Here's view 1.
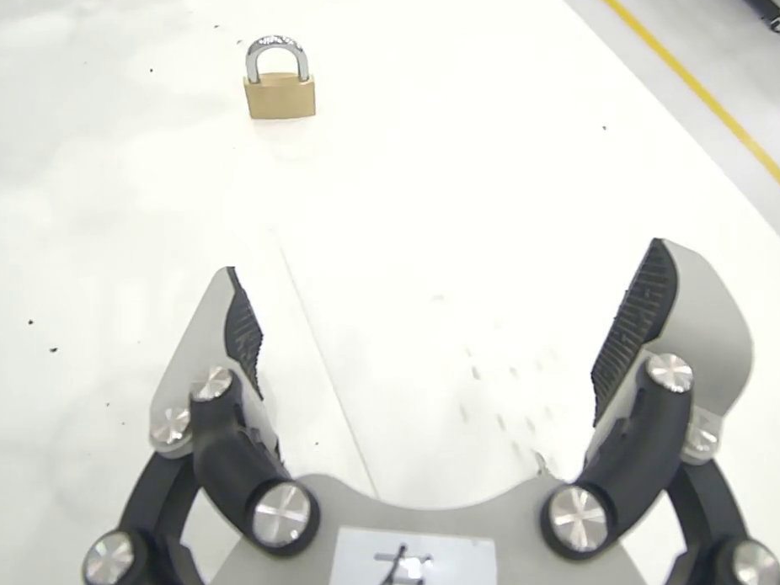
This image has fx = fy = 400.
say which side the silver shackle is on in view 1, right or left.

left

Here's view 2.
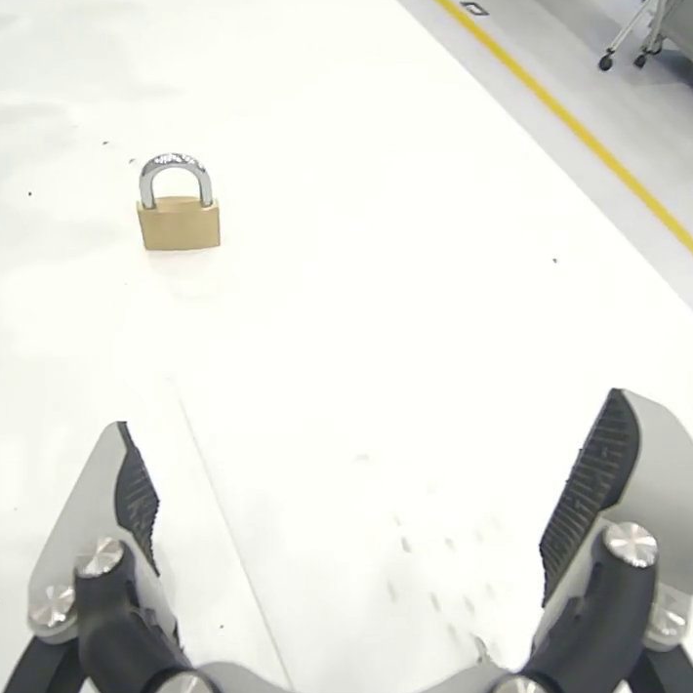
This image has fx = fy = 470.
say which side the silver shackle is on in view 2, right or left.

left

